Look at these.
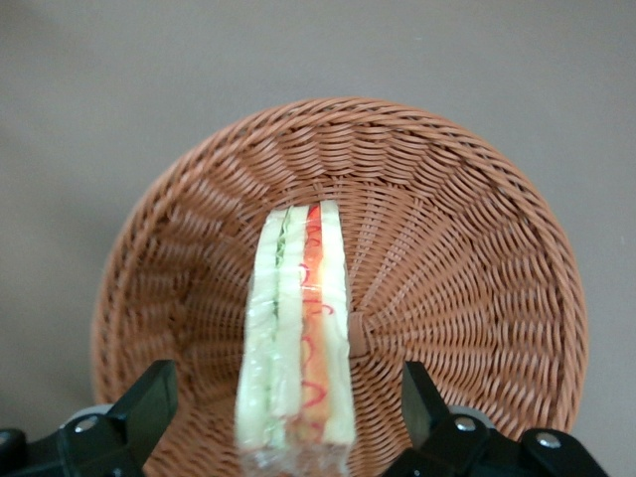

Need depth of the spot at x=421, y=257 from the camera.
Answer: About 26.7 cm.
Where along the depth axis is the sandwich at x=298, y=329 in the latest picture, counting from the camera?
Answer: Approximately 17.9 cm.
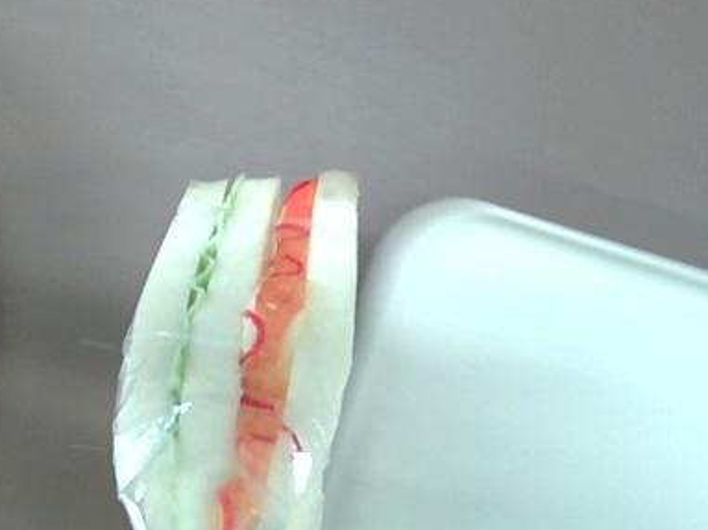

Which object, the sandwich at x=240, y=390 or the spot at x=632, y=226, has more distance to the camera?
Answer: Probably the spot at x=632, y=226.
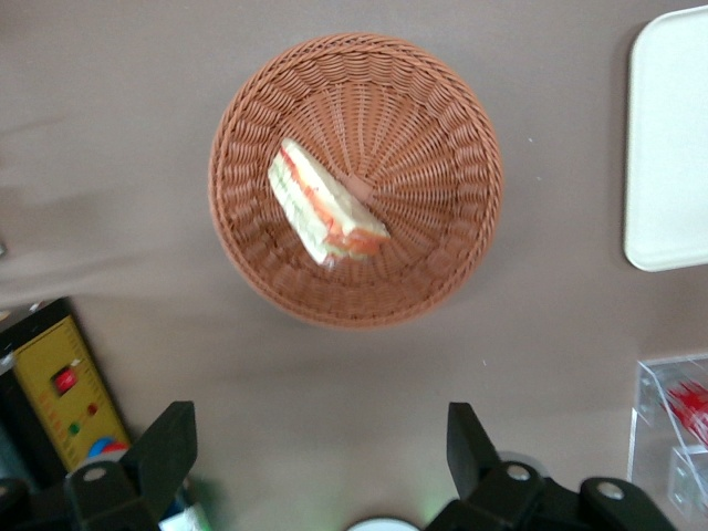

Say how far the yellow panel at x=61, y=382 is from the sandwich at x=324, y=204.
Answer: The distance is about 37.5 cm.
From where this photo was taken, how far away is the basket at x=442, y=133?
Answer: The basket at x=442, y=133 sits about 44.3 cm away.
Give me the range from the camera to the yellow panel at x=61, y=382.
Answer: 48.7 cm.
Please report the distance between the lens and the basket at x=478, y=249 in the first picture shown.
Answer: About 26.7 cm.
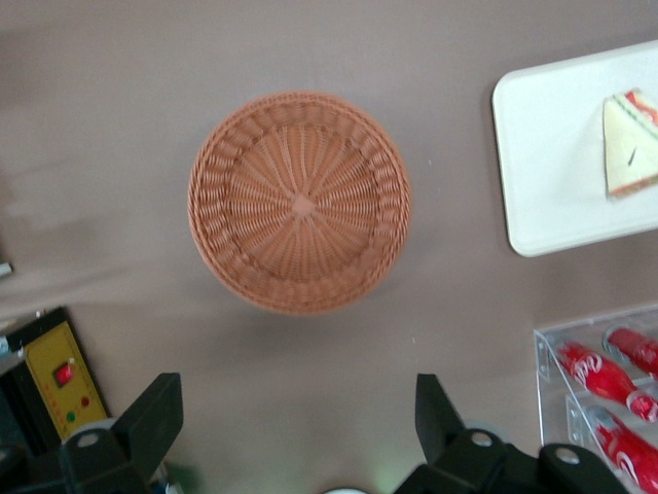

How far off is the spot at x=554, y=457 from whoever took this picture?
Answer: The depth is 9.5 cm.
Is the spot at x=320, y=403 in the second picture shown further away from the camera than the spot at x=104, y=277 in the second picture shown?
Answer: No.
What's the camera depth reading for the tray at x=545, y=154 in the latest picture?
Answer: 58.1 cm or so.
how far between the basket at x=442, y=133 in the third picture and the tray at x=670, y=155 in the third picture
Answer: It comes to 24.9 cm.
